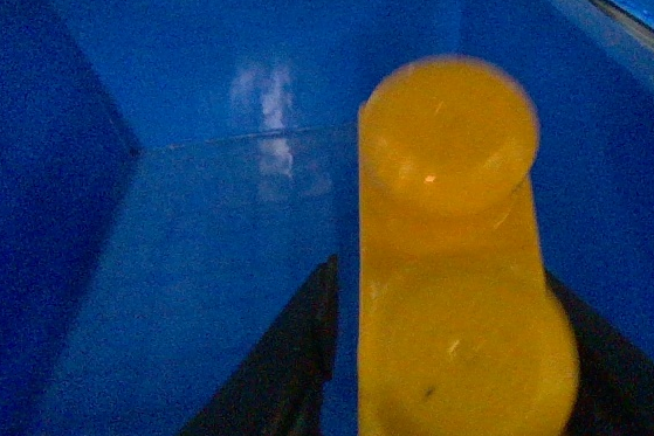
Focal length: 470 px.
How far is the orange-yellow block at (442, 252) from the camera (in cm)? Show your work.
Actual size ≈ 3.0 cm
Edge pixels: (360, 252), (539, 252)
Apparent size = 539 − 360 = 179 px
Distance = focal length × actual size ÷ apparent size = 470 × 3.0 ÷ 179 = 7.9 cm
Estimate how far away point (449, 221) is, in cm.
7.6
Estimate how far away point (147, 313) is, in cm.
31.3
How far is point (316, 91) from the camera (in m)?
0.415
